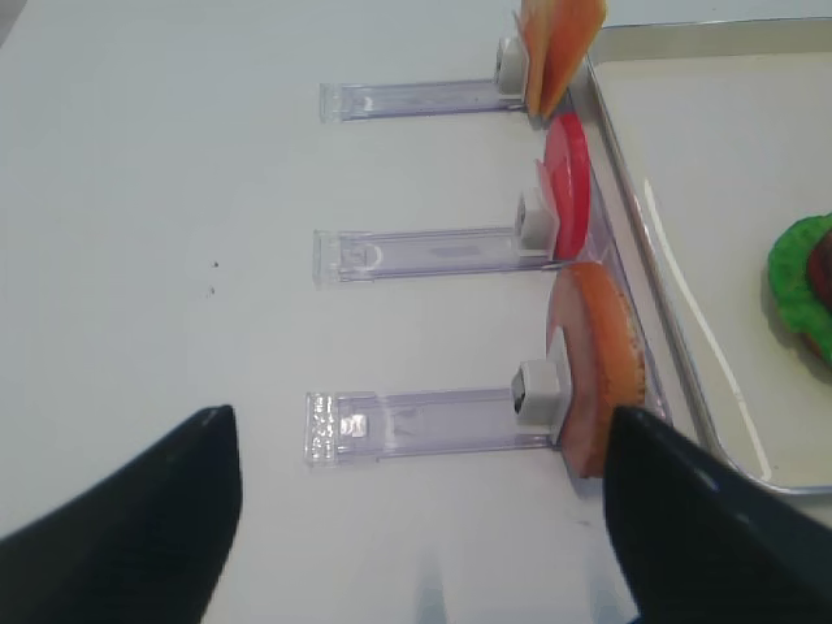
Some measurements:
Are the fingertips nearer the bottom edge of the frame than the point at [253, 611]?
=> No.
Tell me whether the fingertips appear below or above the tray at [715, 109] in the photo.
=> The fingertips appear below the tray at [715, 109] in the photo.
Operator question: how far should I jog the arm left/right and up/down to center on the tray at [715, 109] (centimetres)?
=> Move the gripper 22.1 cm right and 1.7 cm up.
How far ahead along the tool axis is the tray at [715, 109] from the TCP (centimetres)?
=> Something like 37.8 cm.
